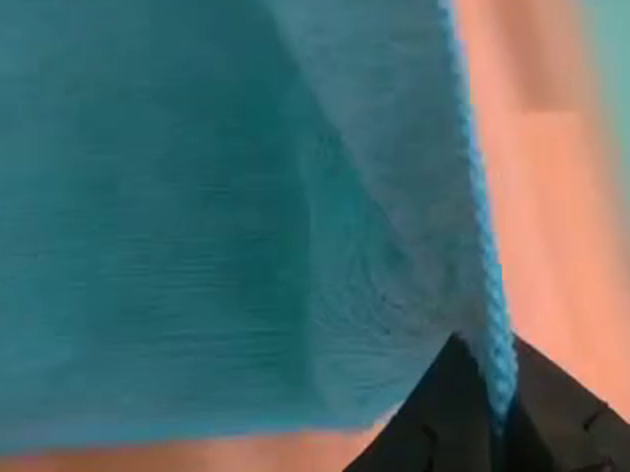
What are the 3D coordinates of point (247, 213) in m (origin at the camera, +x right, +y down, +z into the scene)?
(-0.018, -0.006, 0.185)

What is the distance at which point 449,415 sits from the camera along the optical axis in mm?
72

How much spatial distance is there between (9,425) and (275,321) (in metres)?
0.07

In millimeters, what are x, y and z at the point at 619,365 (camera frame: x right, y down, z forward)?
(123, 52, 247)

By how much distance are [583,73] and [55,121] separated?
201mm

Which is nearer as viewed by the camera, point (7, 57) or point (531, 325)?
point (7, 57)

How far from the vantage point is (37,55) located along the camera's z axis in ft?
0.58

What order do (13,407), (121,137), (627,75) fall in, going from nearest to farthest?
(13,407)
(121,137)
(627,75)

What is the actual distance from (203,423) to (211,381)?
0.43 inches

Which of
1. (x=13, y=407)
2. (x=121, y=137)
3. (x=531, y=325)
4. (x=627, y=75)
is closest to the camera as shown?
(x=13, y=407)

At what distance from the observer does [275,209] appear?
186 millimetres

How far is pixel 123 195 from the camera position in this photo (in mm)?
178

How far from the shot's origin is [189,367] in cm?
17.4

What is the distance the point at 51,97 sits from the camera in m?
0.18

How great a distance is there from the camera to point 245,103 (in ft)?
0.62

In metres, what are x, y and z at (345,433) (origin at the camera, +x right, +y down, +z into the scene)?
(0.009, 0.058, 0.192)

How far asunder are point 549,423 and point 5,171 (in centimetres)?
14.7

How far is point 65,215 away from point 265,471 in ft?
0.28

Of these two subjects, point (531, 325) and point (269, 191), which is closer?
point (269, 191)

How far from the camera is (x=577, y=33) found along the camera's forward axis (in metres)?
0.26

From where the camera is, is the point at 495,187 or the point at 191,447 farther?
the point at 495,187

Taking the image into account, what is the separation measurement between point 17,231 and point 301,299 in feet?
0.24

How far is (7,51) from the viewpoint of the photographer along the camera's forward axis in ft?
0.57
